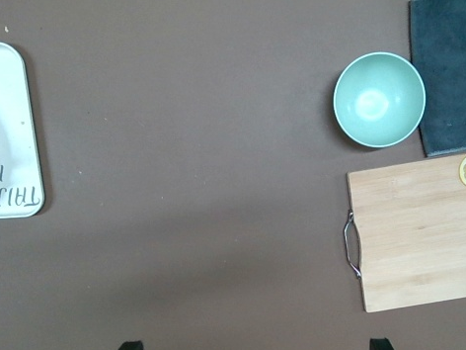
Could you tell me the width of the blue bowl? 131mm
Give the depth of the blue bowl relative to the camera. 586mm
